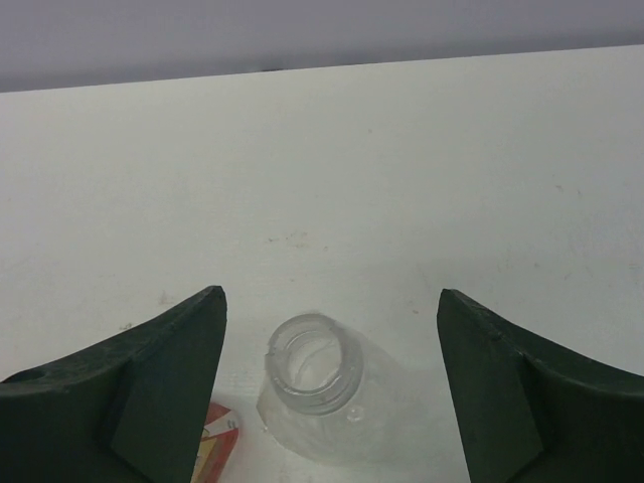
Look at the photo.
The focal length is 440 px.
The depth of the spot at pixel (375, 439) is 30.8 centimetres.
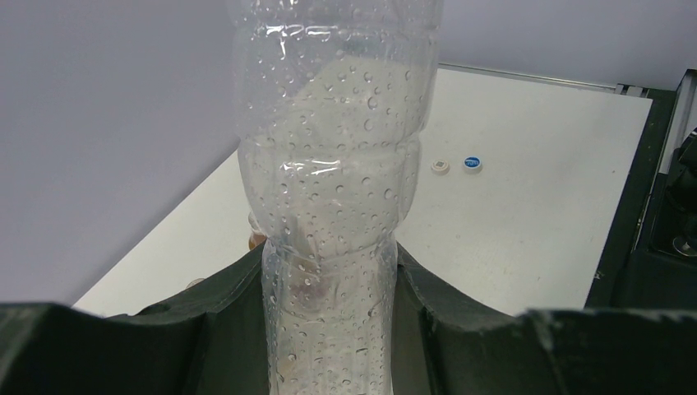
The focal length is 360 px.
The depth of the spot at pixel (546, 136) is 61.6 centimetres.
